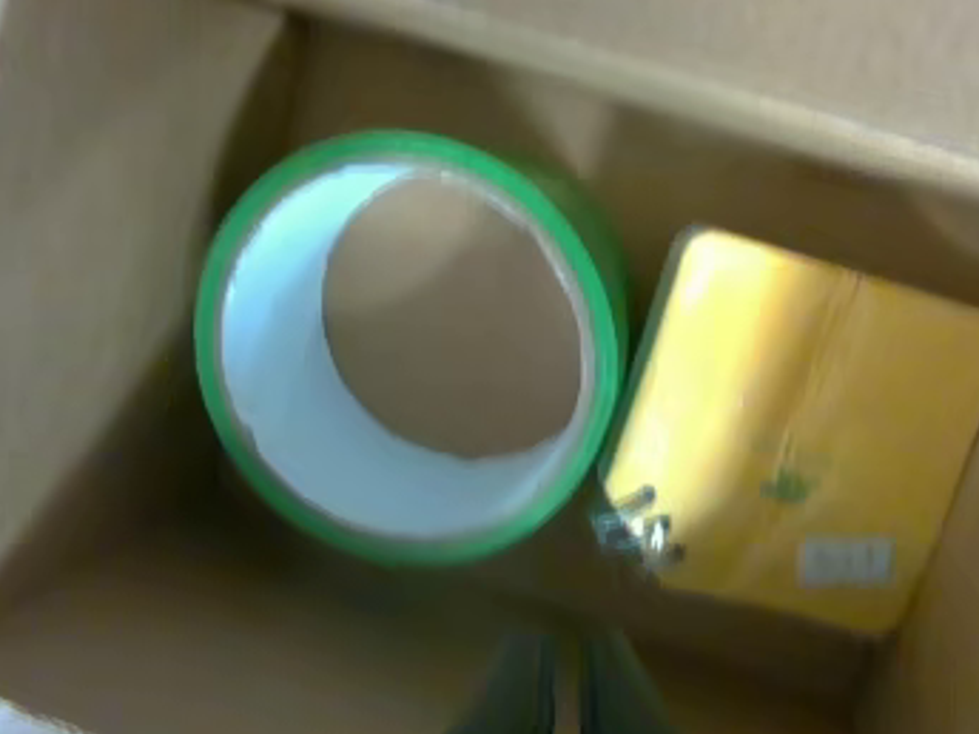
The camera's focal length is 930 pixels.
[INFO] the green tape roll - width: 8.9 centimetres
